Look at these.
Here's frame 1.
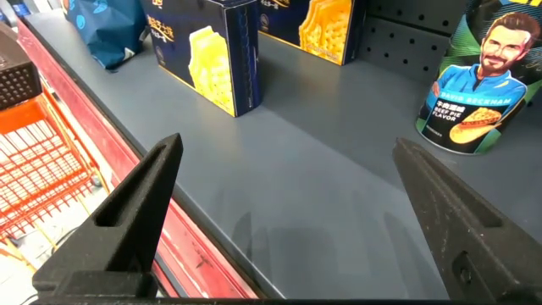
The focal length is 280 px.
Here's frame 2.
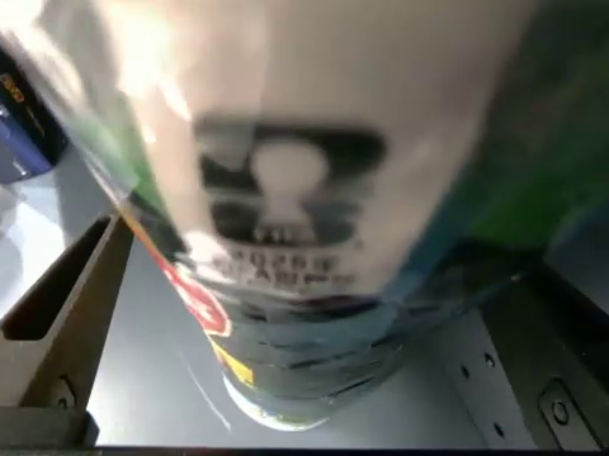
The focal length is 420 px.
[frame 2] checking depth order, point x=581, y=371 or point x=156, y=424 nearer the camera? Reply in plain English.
Point x=581, y=371 is closest.
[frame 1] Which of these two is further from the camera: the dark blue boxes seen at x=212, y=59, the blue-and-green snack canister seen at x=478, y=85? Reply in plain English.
The dark blue boxes.
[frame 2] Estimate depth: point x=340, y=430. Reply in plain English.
Around 173 millimeters.
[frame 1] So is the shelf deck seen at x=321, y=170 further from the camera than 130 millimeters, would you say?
yes
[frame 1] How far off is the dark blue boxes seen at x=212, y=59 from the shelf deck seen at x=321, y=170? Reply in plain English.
About 163 millimeters, straight-line.
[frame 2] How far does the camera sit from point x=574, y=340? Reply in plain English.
That's 80 millimeters.
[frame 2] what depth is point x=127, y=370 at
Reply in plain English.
Point x=127, y=370 sits about 185 millimeters away.
